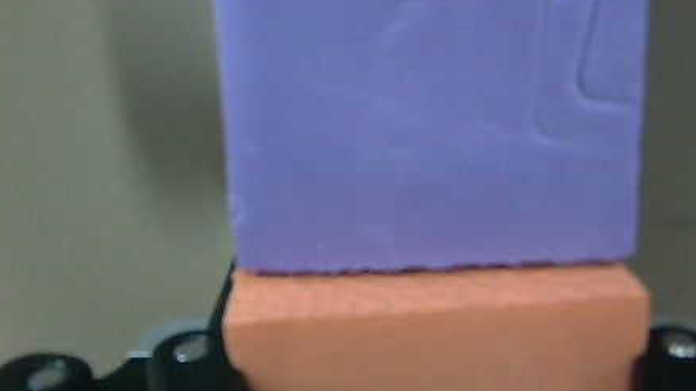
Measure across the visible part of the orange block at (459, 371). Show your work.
Actual size ≈ 5.9 cm
Edge pixels: (240, 371), (632, 371)
Apparent size = 632 - 240 = 392 px
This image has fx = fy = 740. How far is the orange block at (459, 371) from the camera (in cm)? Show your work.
Depth = focal length * actual size / apparent size = 740 * 5.9 / 392 = 11.1 cm
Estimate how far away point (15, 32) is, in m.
0.174
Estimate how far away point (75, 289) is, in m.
0.180
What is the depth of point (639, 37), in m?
0.108
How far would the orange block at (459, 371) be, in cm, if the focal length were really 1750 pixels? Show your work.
Depth = focal length * actual size / apparent size = 1750 * 5.9 / 392 = 26.3 cm
